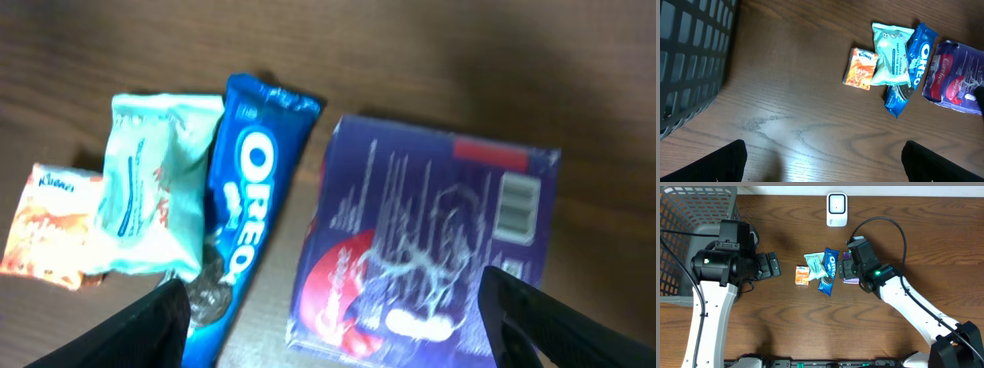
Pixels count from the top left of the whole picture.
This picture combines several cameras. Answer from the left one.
Between the Oreo packet at (243, 221) and the purple packet at (431, 235), the end effector is closest to the purple packet.
I need to move sideways to line up with the barcode at (518, 204), and the move is 9 centimetres to the right.
The approach-axis offset between the TCP and the barcode at (518, 204) is 7 centimetres.
